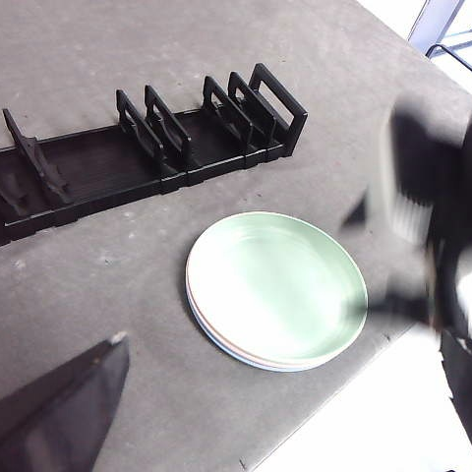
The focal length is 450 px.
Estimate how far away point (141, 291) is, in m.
0.47
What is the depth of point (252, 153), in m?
0.62
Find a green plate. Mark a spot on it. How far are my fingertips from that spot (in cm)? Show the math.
Where the fingertips would meet: pixel (289, 343), depth ~ 12.3 cm
Green plate: pixel (276, 290), depth ~ 51.9 cm
Ahead = object depth - fingertip depth = 51.9 - 12.3 = 39.6 cm
Right of the fingertips ~ -1.1 cm
Down from the fingertips ~ 3.3 cm
Distance = sqrt(ahead**2 + right**2 + down**2) = sqrt(39.6**2 + (-1.1)**2 + 3.3**2) = 39.8 cm
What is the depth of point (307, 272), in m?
0.55
